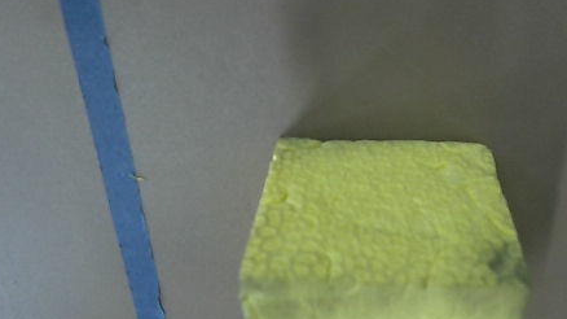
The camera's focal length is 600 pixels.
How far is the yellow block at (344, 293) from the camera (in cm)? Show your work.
Physical size: about 5.8 cm
Endpoints: (241, 293), (527, 293)
Apparent size = 527 - 241 = 286 px
Distance = focal length * physical size / apparent size = 600 * 5.8 / 286 = 12.2 cm
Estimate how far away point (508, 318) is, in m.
0.12
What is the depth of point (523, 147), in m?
0.17
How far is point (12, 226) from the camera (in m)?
0.19
